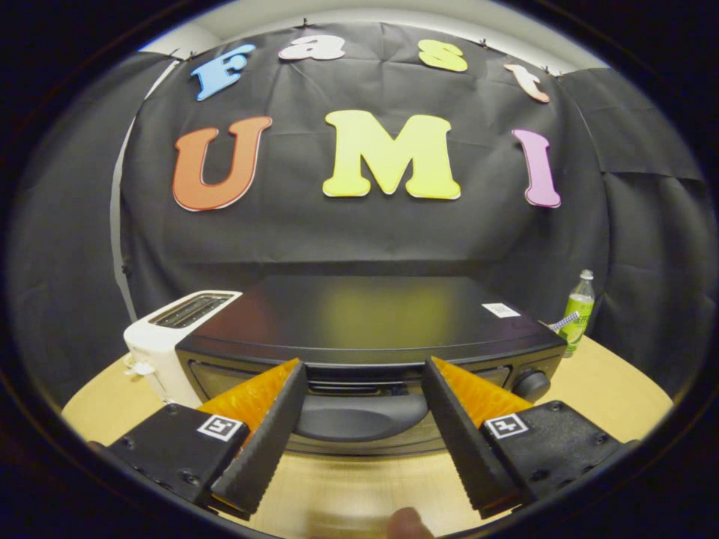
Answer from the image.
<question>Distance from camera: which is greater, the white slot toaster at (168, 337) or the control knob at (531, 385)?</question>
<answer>white slot toaster</answer>
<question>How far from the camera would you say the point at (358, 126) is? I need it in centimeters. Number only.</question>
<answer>53.4</answer>
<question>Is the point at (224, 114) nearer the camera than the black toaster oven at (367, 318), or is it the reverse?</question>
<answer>black toaster oven at (367, 318)</answer>
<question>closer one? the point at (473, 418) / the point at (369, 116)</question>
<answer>point at (473, 418)</answer>
